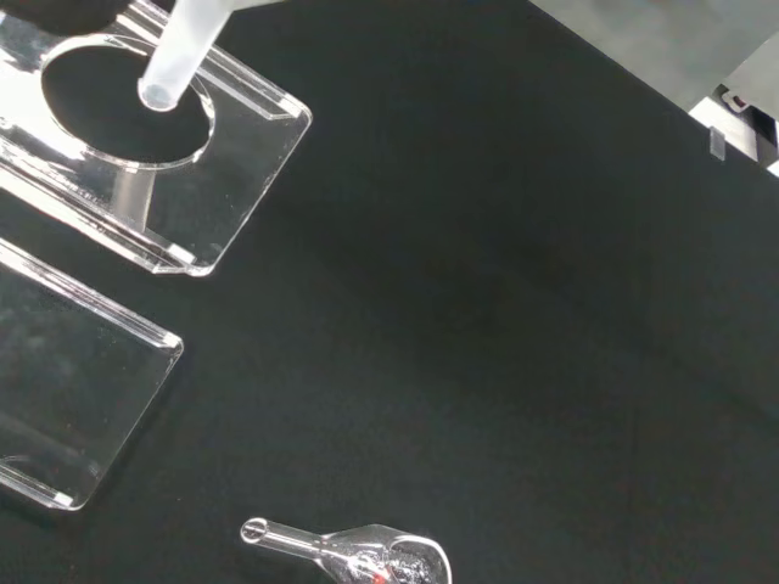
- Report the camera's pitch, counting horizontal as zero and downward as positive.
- 48°.
